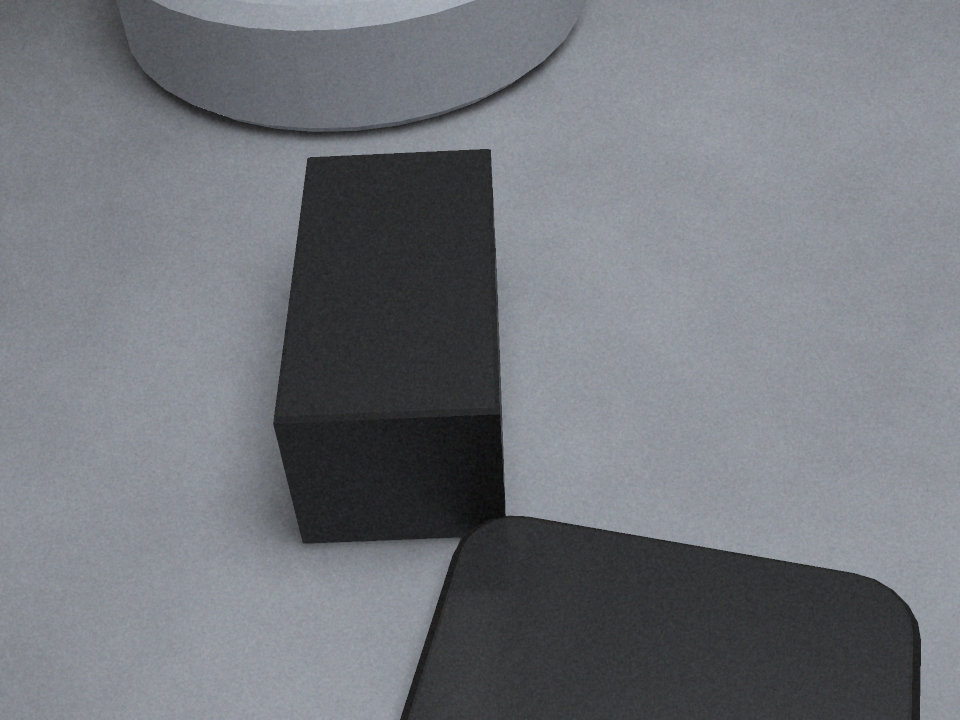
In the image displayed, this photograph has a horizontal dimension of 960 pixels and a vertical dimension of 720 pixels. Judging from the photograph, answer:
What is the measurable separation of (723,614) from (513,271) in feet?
0.324

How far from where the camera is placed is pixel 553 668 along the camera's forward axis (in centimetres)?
20.0

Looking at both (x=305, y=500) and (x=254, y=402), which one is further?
(x=254, y=402)

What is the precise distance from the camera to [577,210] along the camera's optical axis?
0.954 ft

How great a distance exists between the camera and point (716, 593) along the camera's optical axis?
0.209 m

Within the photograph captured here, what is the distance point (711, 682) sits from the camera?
198 mm

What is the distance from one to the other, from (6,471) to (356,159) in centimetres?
9.0

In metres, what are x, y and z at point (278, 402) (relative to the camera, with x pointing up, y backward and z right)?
(-0.007, -0.207, -0.033)

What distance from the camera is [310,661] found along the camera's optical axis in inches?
8.38

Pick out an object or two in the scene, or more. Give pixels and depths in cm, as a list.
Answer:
- box (393, 350): 21.4 cm

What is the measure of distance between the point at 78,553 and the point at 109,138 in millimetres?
128

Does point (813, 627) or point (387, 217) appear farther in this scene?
point (387, 217)

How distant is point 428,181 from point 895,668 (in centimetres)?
12.1

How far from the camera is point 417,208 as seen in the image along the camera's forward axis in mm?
240

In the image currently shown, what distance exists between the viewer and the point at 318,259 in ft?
0.758

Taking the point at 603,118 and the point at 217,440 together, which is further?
the point at 603,118

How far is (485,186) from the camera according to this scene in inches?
9.59

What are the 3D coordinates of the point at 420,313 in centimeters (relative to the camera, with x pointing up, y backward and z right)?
(0.8, -22.0, -1.0)
